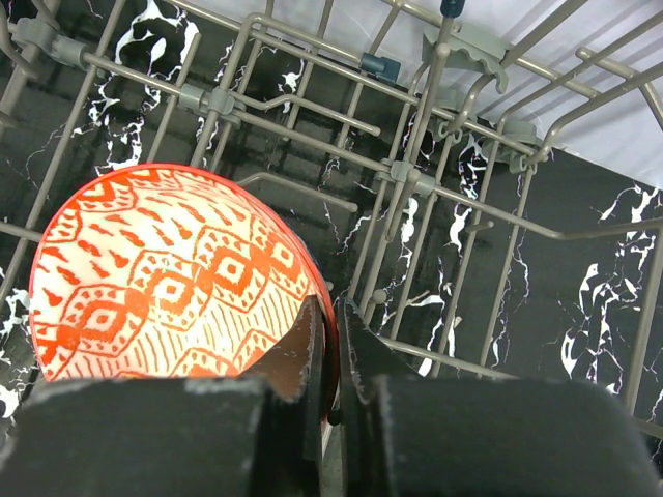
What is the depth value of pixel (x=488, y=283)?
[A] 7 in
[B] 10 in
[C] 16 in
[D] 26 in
B

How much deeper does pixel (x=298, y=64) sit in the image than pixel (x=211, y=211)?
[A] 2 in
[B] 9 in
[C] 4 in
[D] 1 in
C

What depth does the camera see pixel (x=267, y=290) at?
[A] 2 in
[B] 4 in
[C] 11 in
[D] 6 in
D

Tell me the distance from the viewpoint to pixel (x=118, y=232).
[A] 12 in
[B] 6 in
B

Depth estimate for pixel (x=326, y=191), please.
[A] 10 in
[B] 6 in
A

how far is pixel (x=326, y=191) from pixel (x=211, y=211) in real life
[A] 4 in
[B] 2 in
A

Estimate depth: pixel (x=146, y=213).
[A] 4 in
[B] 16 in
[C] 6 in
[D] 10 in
C

